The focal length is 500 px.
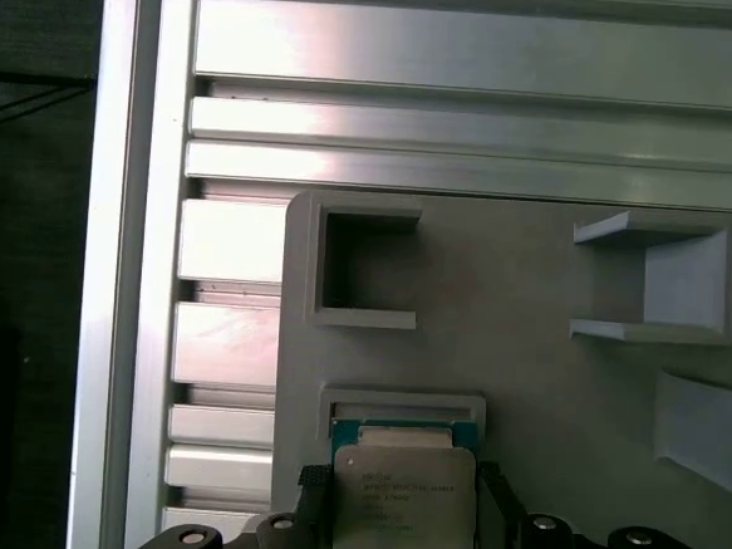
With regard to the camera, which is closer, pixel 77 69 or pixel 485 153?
pixel 485 153

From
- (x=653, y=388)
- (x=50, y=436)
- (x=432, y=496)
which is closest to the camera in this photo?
(x=432, y=496)

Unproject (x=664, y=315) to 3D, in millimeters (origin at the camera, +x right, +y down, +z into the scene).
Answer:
(104, 14, 170)

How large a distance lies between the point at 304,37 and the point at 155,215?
0.297 ft

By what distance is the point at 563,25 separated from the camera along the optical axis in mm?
194

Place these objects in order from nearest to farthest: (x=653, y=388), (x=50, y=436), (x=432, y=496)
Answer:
(x=432, y=496) < (x=653, y=388) < (x=50, y=436)

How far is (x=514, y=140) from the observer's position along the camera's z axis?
0.194 meters

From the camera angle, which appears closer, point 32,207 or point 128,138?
point 128,138

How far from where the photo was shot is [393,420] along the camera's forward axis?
0.160 m

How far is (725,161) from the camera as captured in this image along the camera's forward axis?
19.2cm

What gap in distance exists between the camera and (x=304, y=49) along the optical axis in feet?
0.642

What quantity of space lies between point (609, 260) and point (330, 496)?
12.9cm

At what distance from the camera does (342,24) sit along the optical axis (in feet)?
0.642

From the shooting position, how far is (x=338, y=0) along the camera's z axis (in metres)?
0.199

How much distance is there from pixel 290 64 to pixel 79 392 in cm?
15.1

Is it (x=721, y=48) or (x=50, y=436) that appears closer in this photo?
(x=721, y=48)

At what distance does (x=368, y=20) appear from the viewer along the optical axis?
19.6cm

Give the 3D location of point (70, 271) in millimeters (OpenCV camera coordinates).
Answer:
(-617, -5, 1045)

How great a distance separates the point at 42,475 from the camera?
101.5cm

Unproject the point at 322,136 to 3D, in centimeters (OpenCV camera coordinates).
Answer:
(-1.7, -5.4, 19.5)

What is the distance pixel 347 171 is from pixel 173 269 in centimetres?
7.7

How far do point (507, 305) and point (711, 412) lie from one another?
0.237 feet

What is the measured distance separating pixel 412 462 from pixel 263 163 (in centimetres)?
12.2
